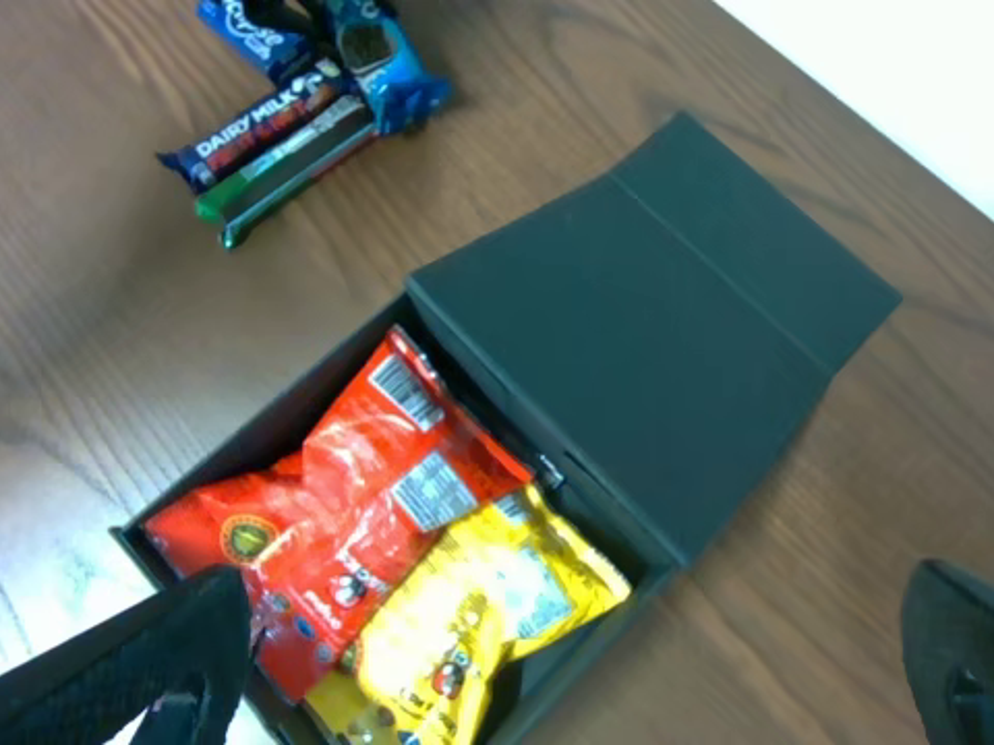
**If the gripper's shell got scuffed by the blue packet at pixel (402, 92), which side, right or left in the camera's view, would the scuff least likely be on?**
right

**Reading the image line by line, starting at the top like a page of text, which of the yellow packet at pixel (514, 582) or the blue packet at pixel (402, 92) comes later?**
the yellow packet

